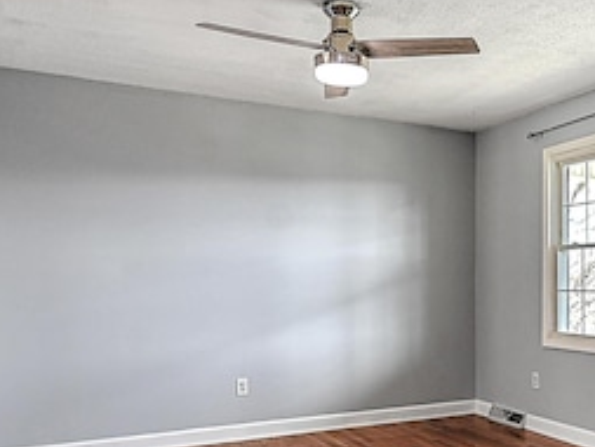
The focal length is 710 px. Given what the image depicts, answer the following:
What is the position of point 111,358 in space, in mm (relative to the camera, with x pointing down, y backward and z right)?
(951, -5264, -1228)

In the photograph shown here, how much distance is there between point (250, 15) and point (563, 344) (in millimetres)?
3122

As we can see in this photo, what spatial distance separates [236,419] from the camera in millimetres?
5468

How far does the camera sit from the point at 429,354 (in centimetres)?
604

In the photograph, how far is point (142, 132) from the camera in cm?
549

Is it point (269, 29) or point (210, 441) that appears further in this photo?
point (210, 441)

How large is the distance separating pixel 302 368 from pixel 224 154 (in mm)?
1739

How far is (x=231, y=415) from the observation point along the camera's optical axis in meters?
5.46

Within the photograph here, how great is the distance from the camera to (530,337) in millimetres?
5411

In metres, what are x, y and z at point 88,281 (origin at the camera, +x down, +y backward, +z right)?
(0.41, -5.29, -1.36)

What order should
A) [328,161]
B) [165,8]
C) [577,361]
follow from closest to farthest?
1. [165,8]
2. [577,361]
3. [328,161]

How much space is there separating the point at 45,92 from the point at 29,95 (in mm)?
98

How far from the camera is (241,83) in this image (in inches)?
206

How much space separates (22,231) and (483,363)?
366 cm

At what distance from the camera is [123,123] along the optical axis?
5.46 metres

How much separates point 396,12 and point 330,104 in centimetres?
203

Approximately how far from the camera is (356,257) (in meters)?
5.92

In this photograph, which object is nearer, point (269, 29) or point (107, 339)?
point (269, 29)

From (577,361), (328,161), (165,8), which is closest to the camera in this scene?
(165,8)

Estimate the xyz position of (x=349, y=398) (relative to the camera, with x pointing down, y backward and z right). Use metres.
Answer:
(1.44, -5.77, 0.43)

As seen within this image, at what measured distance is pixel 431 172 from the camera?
619 centimetres

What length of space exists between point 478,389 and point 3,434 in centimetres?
360

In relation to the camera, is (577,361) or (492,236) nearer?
(577,361)
